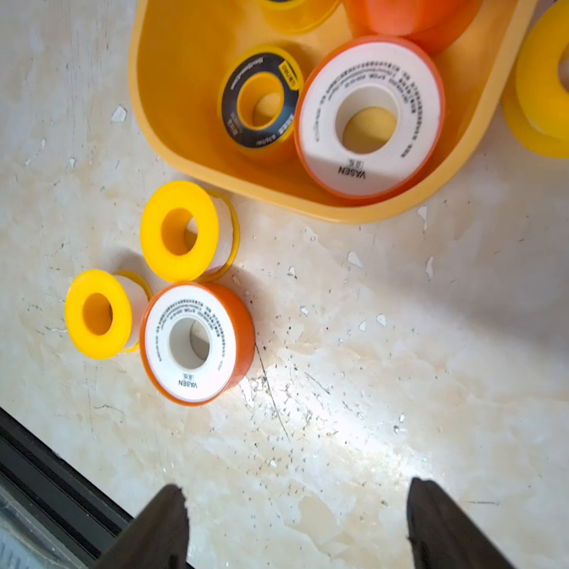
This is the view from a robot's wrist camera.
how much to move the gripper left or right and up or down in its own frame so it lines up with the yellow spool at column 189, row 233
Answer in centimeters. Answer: left: 7.4; up: 2.3
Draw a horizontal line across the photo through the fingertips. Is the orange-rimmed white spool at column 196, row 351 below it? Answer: no
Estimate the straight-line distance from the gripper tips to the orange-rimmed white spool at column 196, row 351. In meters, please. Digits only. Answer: 0.151
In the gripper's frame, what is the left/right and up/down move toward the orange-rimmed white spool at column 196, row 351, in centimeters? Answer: left: 6.8; down: 4.0
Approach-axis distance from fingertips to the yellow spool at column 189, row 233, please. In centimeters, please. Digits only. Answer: 16.3
